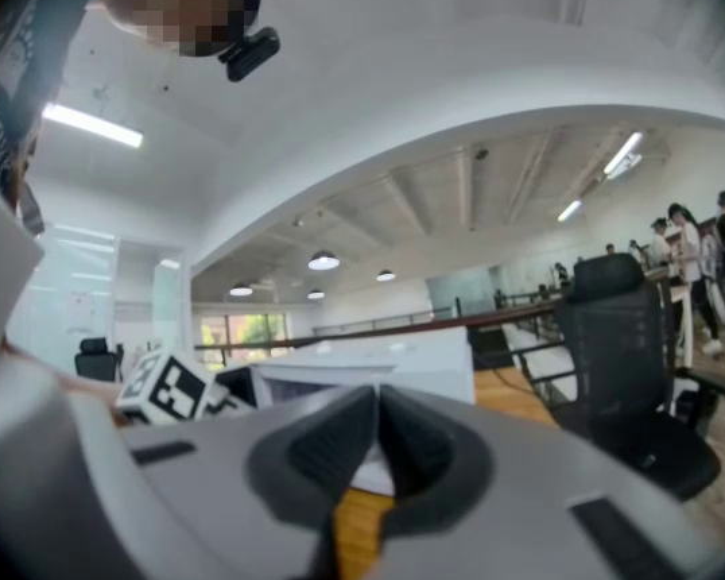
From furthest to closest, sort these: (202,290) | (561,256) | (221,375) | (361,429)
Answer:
(202,290)
(561,256)
(221,375)
(361,429)

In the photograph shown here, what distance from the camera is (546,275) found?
355.9 cm

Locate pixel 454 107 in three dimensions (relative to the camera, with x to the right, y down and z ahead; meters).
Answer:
(0.585, -1.192, 0.975)

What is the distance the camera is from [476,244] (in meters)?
4.41

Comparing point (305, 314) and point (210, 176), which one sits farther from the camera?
point (305, 314)

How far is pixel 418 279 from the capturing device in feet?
16.10

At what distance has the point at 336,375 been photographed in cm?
29.7

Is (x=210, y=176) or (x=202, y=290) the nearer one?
(x=210, y=176)

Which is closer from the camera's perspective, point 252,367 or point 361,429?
point 361,429

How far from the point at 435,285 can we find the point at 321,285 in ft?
9.94

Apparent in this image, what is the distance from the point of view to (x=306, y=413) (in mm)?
68

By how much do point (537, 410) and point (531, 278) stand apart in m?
4.79

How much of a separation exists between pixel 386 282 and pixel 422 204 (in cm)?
211.6

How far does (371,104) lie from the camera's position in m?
1.27

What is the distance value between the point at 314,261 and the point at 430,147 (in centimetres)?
255.5

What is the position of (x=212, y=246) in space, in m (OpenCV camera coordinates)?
(-1.896, -0.545, 2.228)

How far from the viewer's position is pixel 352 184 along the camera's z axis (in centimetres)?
144.8

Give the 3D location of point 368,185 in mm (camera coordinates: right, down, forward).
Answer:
(94, -1841, 3345)

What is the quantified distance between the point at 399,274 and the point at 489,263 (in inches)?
87.13

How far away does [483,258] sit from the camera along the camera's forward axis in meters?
4.32

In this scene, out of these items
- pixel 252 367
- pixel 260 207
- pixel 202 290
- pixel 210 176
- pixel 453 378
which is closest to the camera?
pixel 453 378

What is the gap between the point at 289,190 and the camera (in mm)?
1560

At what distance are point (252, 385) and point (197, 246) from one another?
10.575 ft
